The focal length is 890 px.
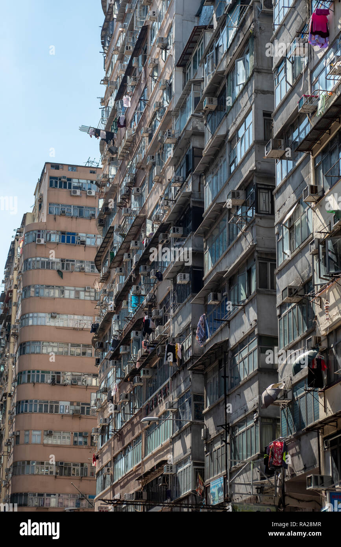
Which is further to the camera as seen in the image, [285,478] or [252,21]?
[252,21]

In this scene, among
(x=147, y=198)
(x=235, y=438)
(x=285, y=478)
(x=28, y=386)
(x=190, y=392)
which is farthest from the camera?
(x=28, y=386)

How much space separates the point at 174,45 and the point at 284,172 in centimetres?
1780

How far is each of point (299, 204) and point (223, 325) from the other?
24.5 feet

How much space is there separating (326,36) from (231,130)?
8.78 meters

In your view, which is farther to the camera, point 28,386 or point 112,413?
point 28,386

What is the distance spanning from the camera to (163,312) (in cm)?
4231

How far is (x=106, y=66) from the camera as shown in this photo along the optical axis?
6638 cm

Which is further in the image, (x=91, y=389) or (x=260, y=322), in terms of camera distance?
(x=91, y=389)

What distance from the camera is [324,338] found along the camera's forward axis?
914 inches

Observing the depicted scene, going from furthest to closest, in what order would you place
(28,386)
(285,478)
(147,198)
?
(28,386)
(147,198)
(285,478)

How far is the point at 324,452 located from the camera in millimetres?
22797

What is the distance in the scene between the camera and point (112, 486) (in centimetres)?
5075

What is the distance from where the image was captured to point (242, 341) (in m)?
30.0

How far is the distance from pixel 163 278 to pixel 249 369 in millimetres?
12724

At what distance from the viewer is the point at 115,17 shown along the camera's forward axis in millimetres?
60156

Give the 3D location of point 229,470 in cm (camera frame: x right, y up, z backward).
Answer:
(194, -651, -2955)

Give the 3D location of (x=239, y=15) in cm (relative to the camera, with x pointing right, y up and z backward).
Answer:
(252, 943, -3259)

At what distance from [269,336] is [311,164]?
6199 millimetres

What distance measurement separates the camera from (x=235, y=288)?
31359mm

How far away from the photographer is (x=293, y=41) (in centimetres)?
2725

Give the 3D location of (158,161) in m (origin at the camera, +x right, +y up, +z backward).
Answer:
(-0.62, 5.72, -45.41)

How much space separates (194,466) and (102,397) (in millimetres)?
22938
